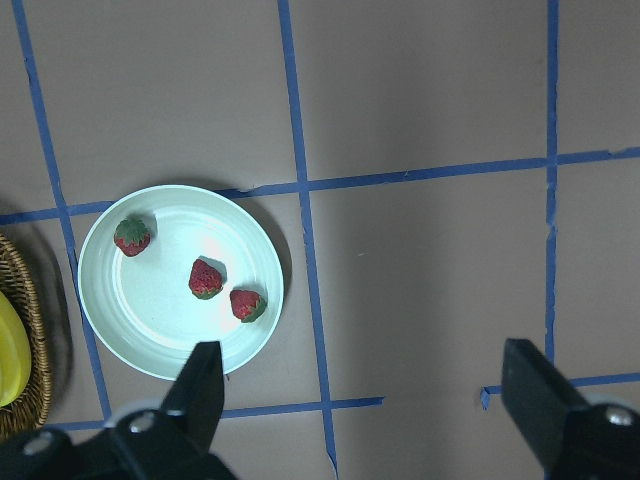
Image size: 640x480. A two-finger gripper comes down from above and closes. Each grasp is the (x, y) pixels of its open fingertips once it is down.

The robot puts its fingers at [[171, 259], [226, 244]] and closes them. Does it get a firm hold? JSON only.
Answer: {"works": false, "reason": "misses"}

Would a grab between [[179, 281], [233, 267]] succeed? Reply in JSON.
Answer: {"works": true}

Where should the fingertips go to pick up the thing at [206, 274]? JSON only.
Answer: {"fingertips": [[182, 278], [233, 277]]}

